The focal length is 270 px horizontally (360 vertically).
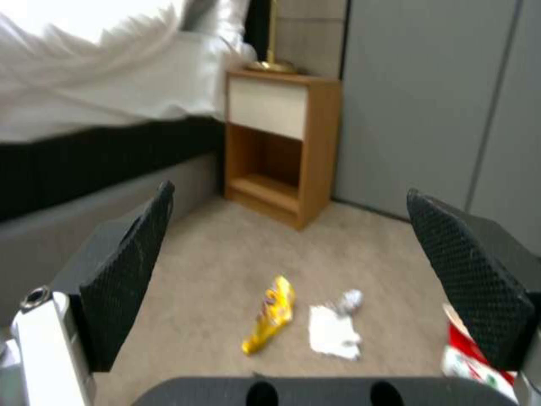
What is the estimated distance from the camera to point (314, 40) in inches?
47.85

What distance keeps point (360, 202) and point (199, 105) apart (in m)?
0.792

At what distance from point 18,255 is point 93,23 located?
411 millimetres

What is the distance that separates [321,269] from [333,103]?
543 mm

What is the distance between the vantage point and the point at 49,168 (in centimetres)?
61.8

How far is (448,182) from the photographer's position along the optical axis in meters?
1.108

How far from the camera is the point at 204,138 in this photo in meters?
1.115

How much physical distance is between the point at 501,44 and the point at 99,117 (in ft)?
4.206

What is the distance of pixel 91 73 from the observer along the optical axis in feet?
2.081

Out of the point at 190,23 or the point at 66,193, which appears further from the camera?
the point at 190,23

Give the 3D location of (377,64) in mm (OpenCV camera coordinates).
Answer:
(446, -433, 1131)

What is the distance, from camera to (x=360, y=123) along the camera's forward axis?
1216mm

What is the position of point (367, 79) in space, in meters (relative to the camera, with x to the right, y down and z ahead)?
(0.414, -0.396, 1.163)

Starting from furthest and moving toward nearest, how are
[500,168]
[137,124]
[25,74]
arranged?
[500,168], [137,124], [25,74]

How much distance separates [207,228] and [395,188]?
82.1 centimetres

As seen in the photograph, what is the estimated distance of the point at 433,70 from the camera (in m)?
1.048

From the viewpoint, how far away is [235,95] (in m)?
1.098

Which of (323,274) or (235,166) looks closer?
(323,274)

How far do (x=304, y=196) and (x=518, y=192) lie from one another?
0.799 meters

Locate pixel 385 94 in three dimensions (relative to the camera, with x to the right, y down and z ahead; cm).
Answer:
(48.3, -34.3, 114.3)

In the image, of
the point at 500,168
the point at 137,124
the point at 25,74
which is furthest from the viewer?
the point at 500,168

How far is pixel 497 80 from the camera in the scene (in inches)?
38.01

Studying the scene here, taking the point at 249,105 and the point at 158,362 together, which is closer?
the point at 158,362
